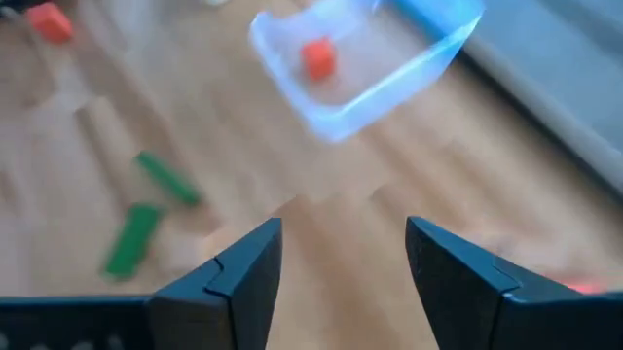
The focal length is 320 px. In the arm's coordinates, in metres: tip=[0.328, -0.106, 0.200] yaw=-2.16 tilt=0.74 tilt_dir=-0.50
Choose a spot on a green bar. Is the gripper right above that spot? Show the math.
Green bar: pixel (173, 183)
Where the gripper would land: (345, 277)
Offset right in the image: about -0.178 m
Offset up in the image: about 0.093 m
Image right, in the arm's axes = (cos(yaw), sin(yaw)) = (cos(-2.16), sin(-2.16)) = (-0.556, -0.831)
Image up, in the arm's axes = (-sin(yaw), cos(yaw)) = (0.831, -0.556)
Move = offset right * image right + offset up * image up = -0.178 * (-0.556, -0.831) + 0.093 * (0.831, -0.556) = (0.176, 0.096) m
Goal = tip + move = (0.328, -0.106) + (0.176, 0.096) = (0.504, -0.010) m
Length of the move = sqrt(0.176^2 + 0.096^2) = 0.200 m
Lined up (within 0.02 m)? 0.200 >= 0.02, so no
